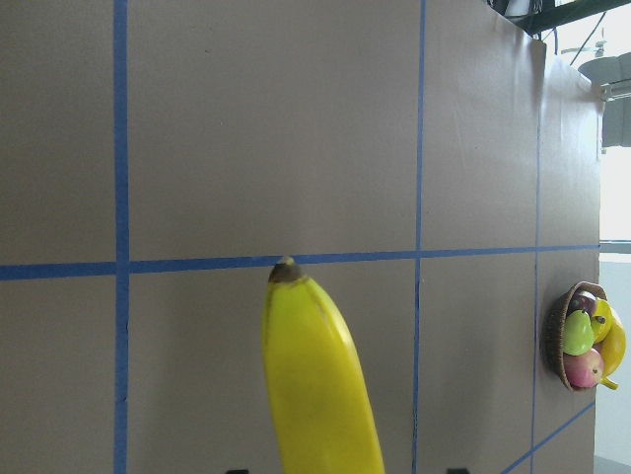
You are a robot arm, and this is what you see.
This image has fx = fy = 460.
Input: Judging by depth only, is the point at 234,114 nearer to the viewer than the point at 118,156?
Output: no
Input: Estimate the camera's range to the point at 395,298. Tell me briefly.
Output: I'd say 590mm.
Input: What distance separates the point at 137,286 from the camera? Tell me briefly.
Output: About 362mm.
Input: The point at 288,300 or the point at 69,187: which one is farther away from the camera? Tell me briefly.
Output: the point at 69,187
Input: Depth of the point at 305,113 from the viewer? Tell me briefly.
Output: Somewhere near 476mm.
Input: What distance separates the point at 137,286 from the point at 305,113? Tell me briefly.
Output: Estimated: 242mm.
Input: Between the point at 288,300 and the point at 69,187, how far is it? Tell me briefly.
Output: 228mm or so.
